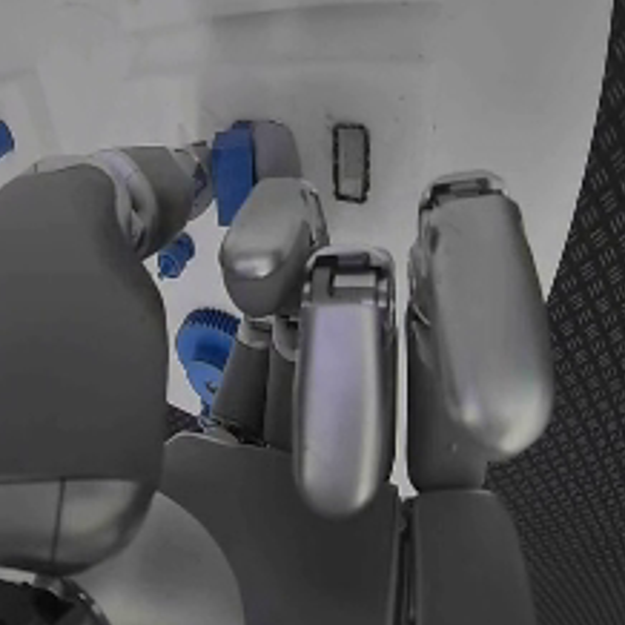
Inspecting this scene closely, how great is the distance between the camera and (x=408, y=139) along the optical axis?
0.363ft

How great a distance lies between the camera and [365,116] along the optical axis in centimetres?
11.0

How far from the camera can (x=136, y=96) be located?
0.127 metres

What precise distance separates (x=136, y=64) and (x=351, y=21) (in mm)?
80

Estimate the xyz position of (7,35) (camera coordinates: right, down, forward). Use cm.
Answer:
(-14.2, -10.4, 12.3)

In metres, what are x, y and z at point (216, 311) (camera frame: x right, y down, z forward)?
(-0.046, 0.000, 0.185)

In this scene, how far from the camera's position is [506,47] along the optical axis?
9.1 centimetres

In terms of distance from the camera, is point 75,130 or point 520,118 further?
point 75,130

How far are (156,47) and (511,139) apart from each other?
0.389 ft

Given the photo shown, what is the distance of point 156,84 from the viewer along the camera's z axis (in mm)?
122

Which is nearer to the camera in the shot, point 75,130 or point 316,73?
point 316,73

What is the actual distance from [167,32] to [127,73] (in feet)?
0.083

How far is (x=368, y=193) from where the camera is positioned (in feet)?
0.408

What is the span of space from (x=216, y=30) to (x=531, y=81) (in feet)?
0.313

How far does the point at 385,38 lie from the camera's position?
98 millimetres

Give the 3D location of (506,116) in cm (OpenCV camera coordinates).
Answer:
(5.7, -4.1, 10.1)

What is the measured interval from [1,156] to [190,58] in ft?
0.404

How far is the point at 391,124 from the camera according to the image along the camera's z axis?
109mm

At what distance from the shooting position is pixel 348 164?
119 mm

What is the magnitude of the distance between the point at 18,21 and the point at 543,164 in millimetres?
213
